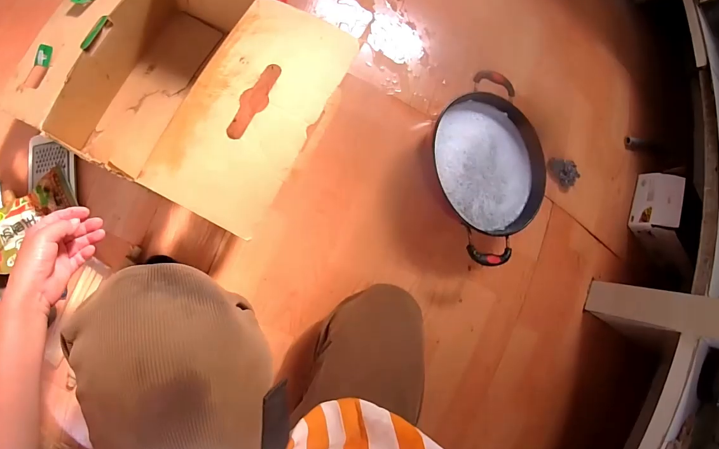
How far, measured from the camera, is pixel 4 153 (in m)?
0.468

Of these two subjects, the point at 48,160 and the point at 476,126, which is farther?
the point at 476,126

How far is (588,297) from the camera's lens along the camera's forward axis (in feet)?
2.751

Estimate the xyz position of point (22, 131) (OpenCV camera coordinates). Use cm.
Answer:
(-56.5, -18.0, 47.2)

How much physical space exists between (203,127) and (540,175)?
22.95 inches

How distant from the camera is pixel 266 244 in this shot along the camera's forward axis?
605mm

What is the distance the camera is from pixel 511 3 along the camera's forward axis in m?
0.811

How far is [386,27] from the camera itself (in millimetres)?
692

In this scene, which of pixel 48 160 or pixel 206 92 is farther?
pixel 48 160

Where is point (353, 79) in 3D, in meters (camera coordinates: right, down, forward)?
(-0.004, -0.259, 0.666)

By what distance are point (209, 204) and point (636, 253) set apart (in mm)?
1092

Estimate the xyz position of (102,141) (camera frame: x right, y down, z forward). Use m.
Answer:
(-0.412, -0.147, 0.527)

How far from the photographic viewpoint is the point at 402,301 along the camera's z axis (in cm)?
56.1

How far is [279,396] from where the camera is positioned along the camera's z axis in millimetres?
271

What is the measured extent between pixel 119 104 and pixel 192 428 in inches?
22.38

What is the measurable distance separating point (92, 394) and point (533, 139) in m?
0.745

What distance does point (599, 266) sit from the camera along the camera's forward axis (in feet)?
2.873

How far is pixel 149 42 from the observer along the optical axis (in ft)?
1.779

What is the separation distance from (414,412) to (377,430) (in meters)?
0.208

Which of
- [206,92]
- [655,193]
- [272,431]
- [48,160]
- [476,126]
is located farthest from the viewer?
[655,193]

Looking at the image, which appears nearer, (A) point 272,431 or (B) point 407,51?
(A) point 272,431

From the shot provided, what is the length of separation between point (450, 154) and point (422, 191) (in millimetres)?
94

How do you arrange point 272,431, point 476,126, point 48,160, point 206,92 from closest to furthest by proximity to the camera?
point 272,431 → point 206,92 → point 48,160 → point 476,126
